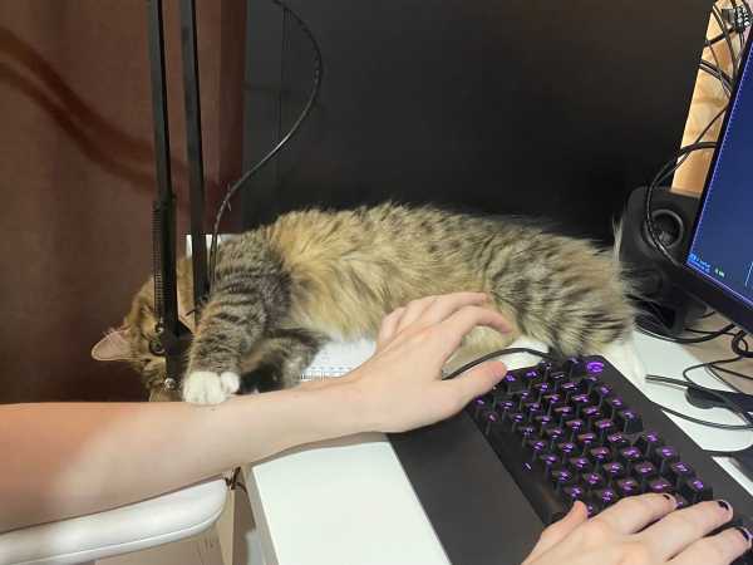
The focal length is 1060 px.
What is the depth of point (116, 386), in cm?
135.7
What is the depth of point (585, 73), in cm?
96.3
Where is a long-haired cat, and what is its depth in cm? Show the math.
Pixel: (372, 283)
Edge pixels: (93, 350), (620, 271)
Span in pixels = √((620 - 93)² + (350 - 271)²) = 533 px
True span ≈ 52.0 cm
Distance = focal length · true span / span in pixels = 1060 · 52.0 / 533 = 103.4 cm
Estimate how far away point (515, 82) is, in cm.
95.3
